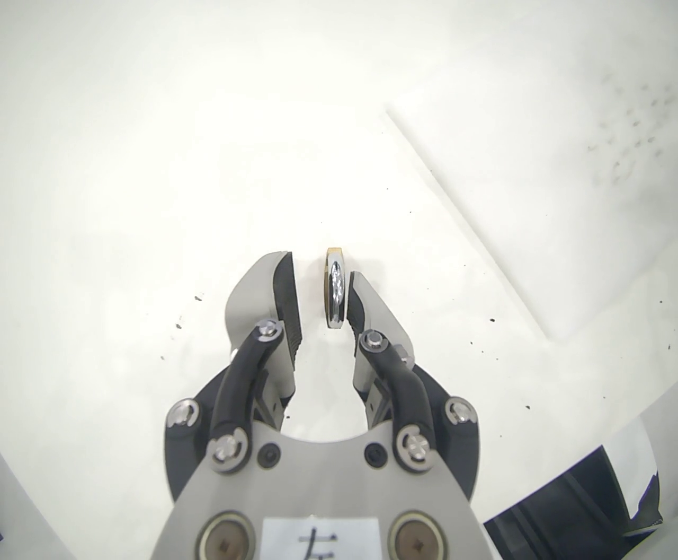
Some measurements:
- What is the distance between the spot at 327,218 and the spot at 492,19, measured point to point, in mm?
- 182 millimetres.
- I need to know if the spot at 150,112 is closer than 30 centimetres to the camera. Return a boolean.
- True
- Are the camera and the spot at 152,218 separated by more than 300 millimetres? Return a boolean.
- False
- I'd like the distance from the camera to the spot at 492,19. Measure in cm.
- 15.7 centimetres.
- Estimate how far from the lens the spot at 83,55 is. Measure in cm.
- 15.7 centimetres.
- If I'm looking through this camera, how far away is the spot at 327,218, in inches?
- 6.5 inches.
